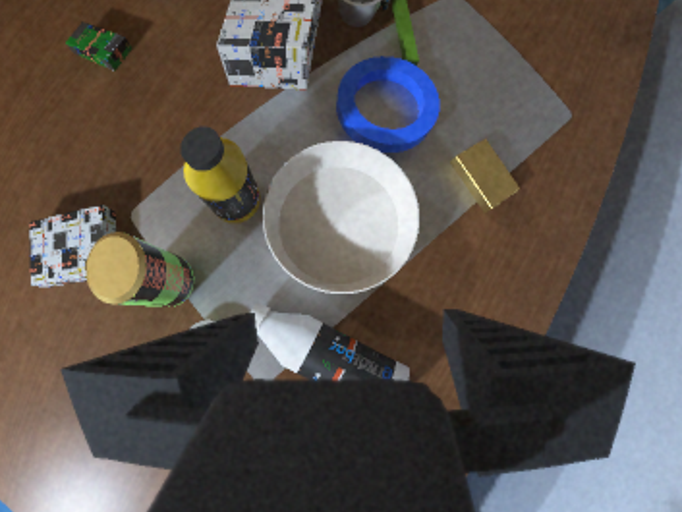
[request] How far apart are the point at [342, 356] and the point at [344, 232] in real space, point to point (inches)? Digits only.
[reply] 5
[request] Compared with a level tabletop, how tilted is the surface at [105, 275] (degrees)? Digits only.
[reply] 0
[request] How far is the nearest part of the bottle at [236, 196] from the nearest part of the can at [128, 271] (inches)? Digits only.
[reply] 2
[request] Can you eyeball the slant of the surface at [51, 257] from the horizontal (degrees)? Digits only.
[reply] 0
